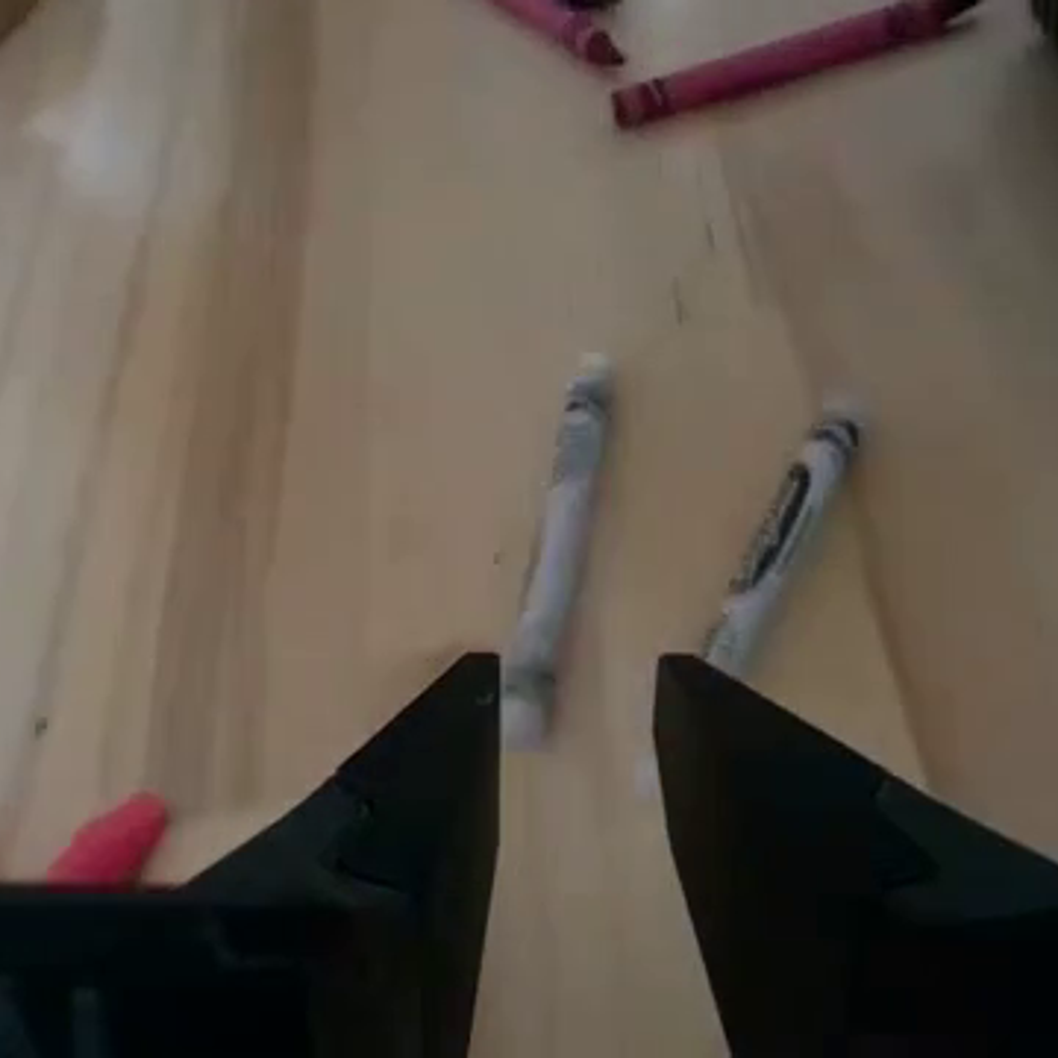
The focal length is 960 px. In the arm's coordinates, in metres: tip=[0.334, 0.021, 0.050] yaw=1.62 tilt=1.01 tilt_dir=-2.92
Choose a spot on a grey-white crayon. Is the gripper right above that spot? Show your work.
Grey-white crayon: pixel (530, 665)
Going straight down, the gripper lands at: (653, 850)
Offset right in the picture ≈ -0.018 m
Offset up in the picture ≈ 0.034 m
Picture right, in the arm's axes = (cos(yaw), sin(yaw)) = (cos(1.62), sin(1.62)) = (-0.049, 0.999)
Picture up, in the arm's axes = (-sin(yaw), cos(yaw)) = (-0.999, -0.049)
Move = offset right · picture right + offset up · picture up = -0.018 · (-0.049, 0.999) + 0.034 · (-0.999, -0.049) = (-0.033, -0.020) m
Target = tip + move = (0.334, 0.021) + (-0.033, -0.020) = (0.301, 0.001) m
Length of the move = √((-0.033)² + (-0.020)²) = 0.039 m
Lined up (within 0.02 m)? 0.039 ≥ 0.02, so no
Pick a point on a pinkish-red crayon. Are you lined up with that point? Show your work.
Pinkish-red crayon: pixel (712, 74)
Going straight down, the gripper lands at: (653, 850)
Offset right in the picture ≈ 0.035 m
Offset up in the picture ≈ 0.184 m
Picture right, in the arm's axes = (cos(yaw), sin(yaw)) = (cos(1.62), sin(1.62)) = (-0.049, 0.999)
Picture up, in the arm's axes = (-sin(yaw), cos(yaw)) = (-0.999, -0.049)
Move = offset right · picture right + offset up · picture up = 0.035 · (-0.049, 0.999) + 0.184 · (-0.999, -0.049) = (-0.186, 0.026) m
Target = tip + move = (0.334, 0.021) + (-0.186, 0.026) = (0.148, 0.047) m
Length of the move = √((-0.186)² + 0.026²) = 0.188 m
Lined up (within 0.02 m)? 0.188 ≥ 0.02, so no
